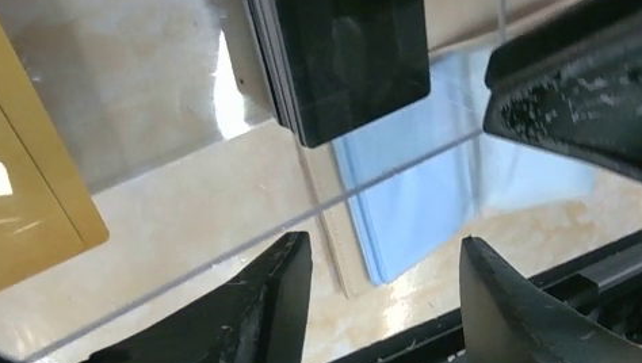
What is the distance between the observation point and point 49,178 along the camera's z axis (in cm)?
16.3

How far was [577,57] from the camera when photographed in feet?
0.411

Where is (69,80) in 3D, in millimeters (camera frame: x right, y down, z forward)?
(-76, -31, 186)

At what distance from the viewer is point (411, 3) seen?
0.193 meters

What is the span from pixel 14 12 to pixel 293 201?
4.76 inches

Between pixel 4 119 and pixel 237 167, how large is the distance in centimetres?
9.0

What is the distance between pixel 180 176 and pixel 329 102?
63 millimetres

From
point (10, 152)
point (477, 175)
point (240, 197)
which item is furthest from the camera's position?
point (477, 175)

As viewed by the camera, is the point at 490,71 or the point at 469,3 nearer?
the point at 490,71

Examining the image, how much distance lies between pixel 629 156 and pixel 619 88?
1.8cm

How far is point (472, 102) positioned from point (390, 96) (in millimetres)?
77

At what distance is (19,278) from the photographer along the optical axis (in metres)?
0.171

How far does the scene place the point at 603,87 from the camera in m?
0.127

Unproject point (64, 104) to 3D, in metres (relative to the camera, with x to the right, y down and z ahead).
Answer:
(-0.078, -0.024, 0.188)

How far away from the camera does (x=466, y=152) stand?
28.2 cm

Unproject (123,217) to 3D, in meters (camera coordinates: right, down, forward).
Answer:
(-0.069, 0.013, 0.214)

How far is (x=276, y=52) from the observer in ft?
0.607

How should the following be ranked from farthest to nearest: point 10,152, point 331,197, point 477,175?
point 477,175 > point 331,197 > point 10,152

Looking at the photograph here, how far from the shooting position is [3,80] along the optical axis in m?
0.148

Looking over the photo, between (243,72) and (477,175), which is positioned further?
(477,175)

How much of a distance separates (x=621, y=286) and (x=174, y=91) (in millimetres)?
394

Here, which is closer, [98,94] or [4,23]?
[4,23]

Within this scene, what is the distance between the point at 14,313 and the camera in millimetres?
210
